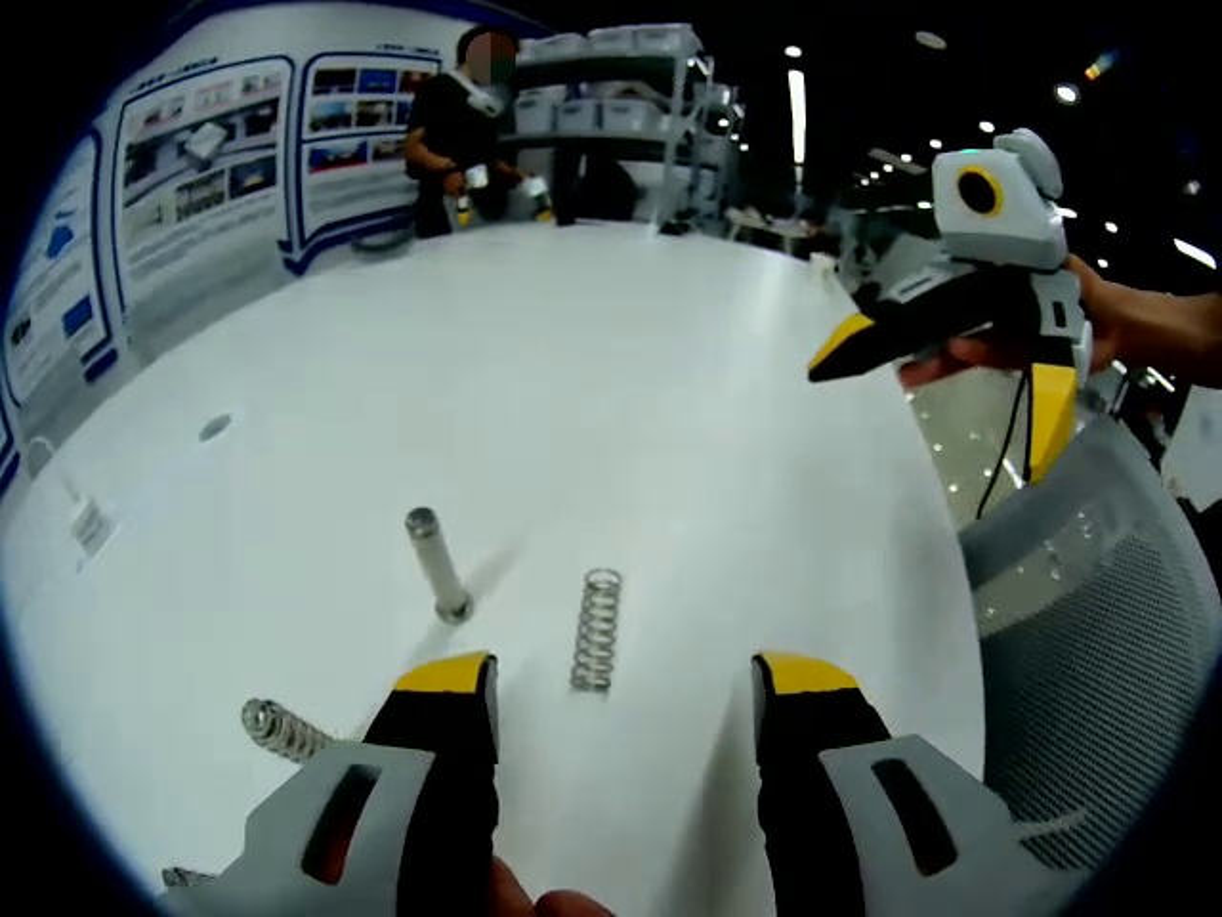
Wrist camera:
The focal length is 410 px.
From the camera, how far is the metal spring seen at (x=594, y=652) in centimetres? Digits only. 14.8
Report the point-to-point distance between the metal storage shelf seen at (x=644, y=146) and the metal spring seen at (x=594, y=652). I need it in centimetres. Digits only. 249.0
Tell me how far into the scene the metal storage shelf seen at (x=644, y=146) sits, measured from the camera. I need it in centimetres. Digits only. 175.5
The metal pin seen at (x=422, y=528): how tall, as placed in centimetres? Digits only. 5.8
